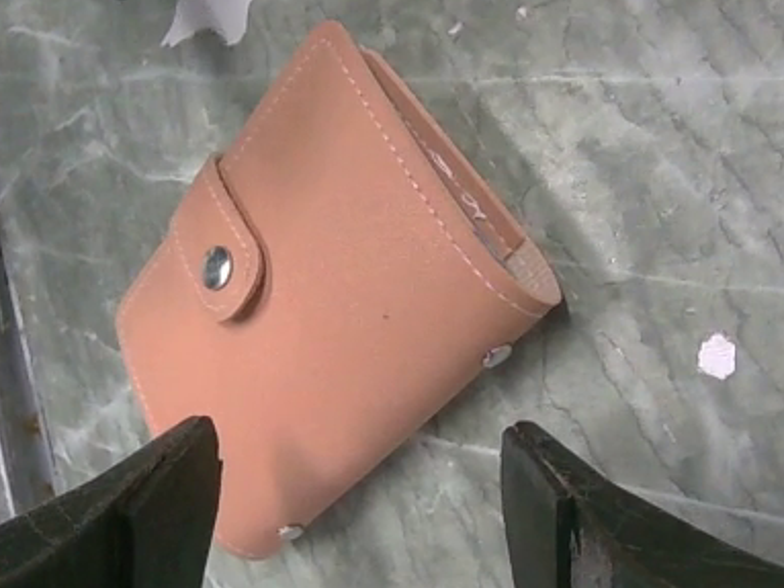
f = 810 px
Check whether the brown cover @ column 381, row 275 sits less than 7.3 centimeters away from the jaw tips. Yep.
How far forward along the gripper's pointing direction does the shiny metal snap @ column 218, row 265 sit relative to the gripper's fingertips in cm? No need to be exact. Moving straight along its axis, the tool tip reaches the level of the shiny metal snap @ column 218, row 265 after 4 centimeters.
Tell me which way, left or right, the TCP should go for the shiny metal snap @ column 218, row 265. With the gripper as reference, the shiny metal snap @ column 218, row 265 sits to the left.
